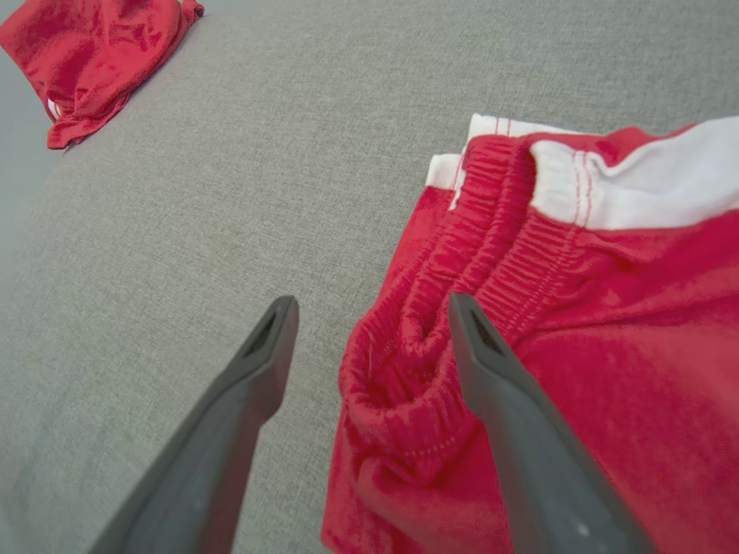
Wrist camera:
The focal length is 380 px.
(1) What's the distance to the garment seen at <674, 324> from the camera position? Answer in cm.
Solution: Roughly 11.7 cm from the viewpoint.
(2) Does the spot at pixel <586, 65> lie beyond 10 cm of the camera?
Solution: Yes
(3) How far does the spot at pixel <259, 500> lie from the point of view of this shot? Answer in cm.
Solution: Depth: 15.3 cm.
(4) Which of the spot at pixel <638, 277> or the spot at pixel <294, 199> is the shorter distance from the camera?
Solution: Closer: the spot at pixel <638, 277>
(5) depth of the spot at pixel <586, 238>
Answer in cm.
Solution: The camera is 11.3 cm from the spot at pixel <586, 238>.
(6) how much farther is the spot at pixel <417, 21> compared to the spot at pixel <517, 160>
Answer in cm.
Solution: The gap is 11.8 cm.
